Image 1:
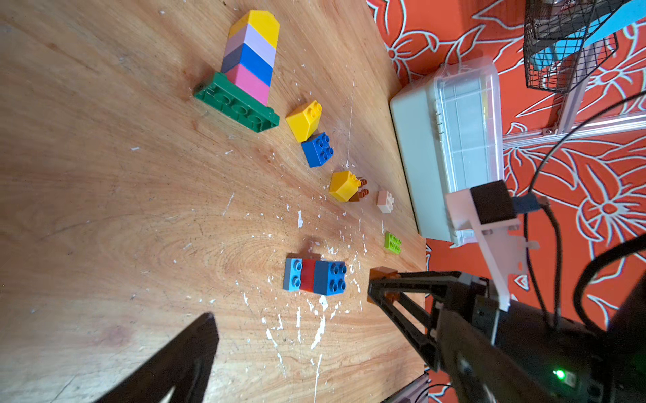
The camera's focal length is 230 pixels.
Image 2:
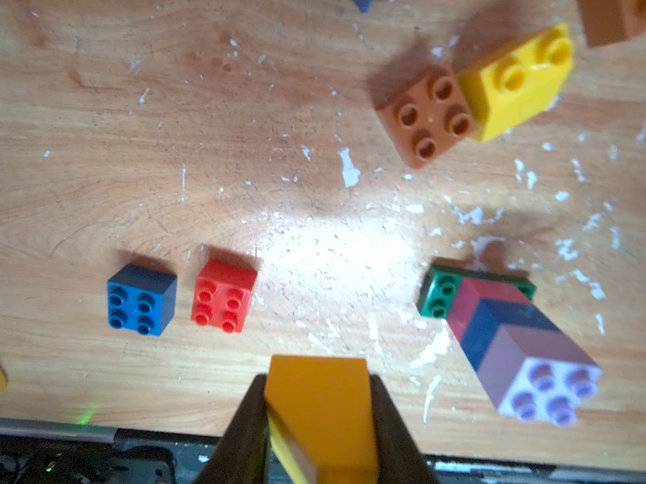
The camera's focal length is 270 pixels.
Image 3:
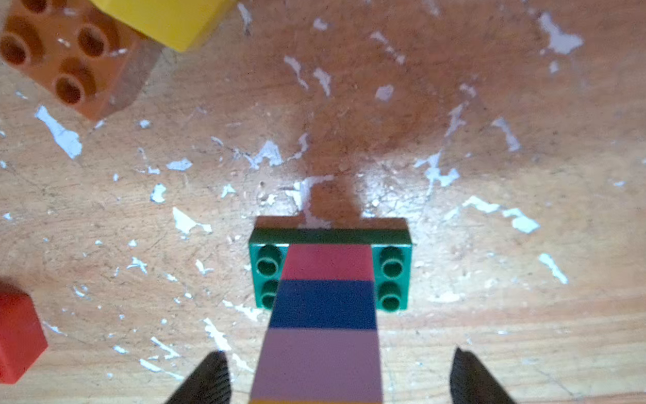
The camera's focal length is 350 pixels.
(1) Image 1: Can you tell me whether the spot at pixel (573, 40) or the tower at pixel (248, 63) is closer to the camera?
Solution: the tower at pixel (248, 63)
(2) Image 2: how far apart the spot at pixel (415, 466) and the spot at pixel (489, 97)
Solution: 4.7 in
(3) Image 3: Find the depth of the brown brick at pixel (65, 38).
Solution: 3.8 in
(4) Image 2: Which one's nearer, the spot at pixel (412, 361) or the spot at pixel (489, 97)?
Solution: the spot at pixel (489, 97)
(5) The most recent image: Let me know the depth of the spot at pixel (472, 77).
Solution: 4.4 in
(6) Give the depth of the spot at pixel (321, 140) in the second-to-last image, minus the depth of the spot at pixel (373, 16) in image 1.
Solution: -14.6 in
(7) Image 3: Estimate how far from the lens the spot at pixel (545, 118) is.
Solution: 4.6 in
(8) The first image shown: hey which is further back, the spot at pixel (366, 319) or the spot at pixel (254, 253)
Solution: the spot at pixel (366, 319)
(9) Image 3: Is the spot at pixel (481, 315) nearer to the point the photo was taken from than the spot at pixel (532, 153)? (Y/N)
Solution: N
